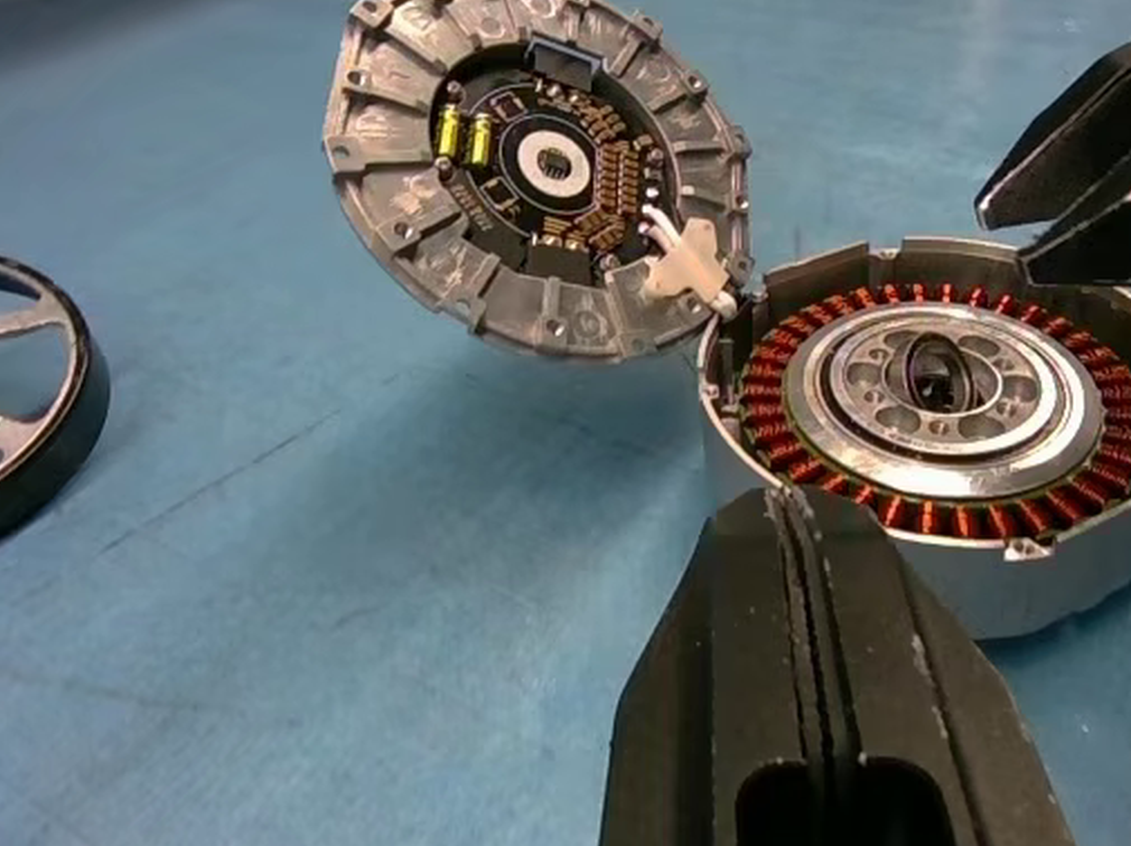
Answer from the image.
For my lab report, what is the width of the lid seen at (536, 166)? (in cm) 9 centimetres
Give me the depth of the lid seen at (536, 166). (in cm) 18 centimetres
